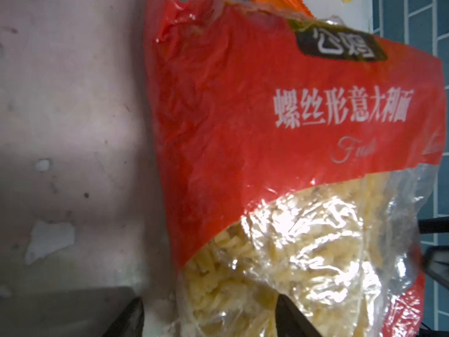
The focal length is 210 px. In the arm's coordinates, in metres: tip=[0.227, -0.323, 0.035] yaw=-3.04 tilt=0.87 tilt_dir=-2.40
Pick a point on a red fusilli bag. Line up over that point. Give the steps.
Red fusilli bag: at (272, 127)
Going straight down, the gripper lands at: (206, 305)
Offset right in the picture ≈ 0.008 m
Offset up in the picture ≈ 0.072 m
Picture right, in the arm's axes = (cos(yaw), sin(yaw)) = (cos(-3.04), sin(-3.04)) = (-0.995, -0.101)
Picture up, in the arm's axes = (-sin(yaw), cos(yaw)) = (0.101, -0.995)
Move = offset right × picture right + offset up × picture up = 0.008 × (-0.995, -0.101) + 0.072 × (0.101, -0.995) = (-0.001, -0.072) m
New position = tip + move = (0.227, -0.323) + (-0.001, -0.072) = (0.226, -0.395) m
Length of the move = √((-0.001)² + (-0.072)²) = 0.072 m
Lined up before moving (within 0.02 m)? 0.072 ≥ 0.02, so no
